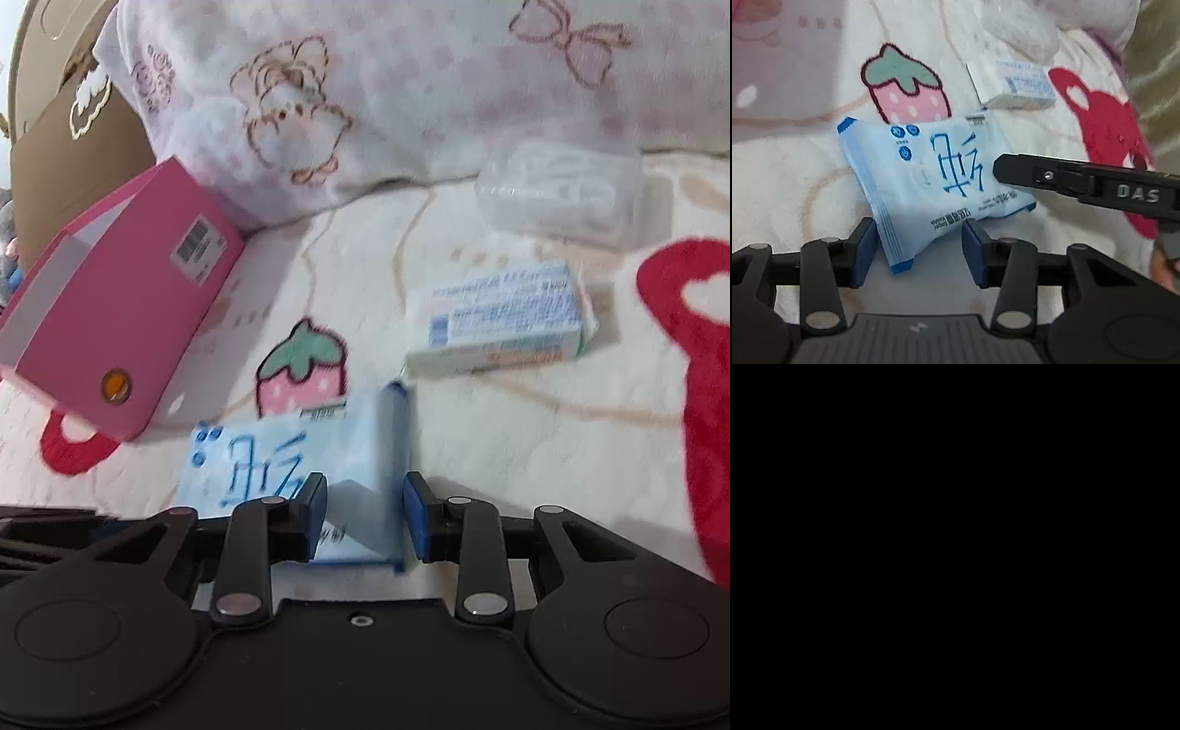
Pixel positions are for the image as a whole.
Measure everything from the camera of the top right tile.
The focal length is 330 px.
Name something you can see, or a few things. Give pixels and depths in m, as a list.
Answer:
- patterned blanket (737, 185): 0.132 m
- blue wipes packet (935, 180): 0.169 m

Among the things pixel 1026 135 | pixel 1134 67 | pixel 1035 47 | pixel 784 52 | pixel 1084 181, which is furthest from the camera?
pixel 1134 67

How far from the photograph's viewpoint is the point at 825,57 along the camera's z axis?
189mm

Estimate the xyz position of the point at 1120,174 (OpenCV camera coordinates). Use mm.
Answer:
(80, -2, 145)

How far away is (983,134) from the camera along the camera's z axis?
207mm

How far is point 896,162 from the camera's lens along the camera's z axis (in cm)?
15.9

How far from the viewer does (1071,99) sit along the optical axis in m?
0.336

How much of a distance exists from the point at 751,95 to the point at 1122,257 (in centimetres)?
32.4

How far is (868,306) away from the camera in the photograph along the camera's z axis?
146 mm

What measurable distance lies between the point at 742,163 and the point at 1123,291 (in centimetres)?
16.6

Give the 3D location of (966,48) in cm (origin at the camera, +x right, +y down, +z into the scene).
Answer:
(1.1, -11.7, 27.0)

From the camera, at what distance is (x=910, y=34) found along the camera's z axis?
238 millimetres

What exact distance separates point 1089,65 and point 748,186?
0.431 meters

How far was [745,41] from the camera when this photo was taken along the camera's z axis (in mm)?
160

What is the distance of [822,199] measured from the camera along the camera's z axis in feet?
0.510

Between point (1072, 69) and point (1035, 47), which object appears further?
point (1072, 69)

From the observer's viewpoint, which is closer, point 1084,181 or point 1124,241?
point 1084,181

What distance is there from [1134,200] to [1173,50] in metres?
0.748
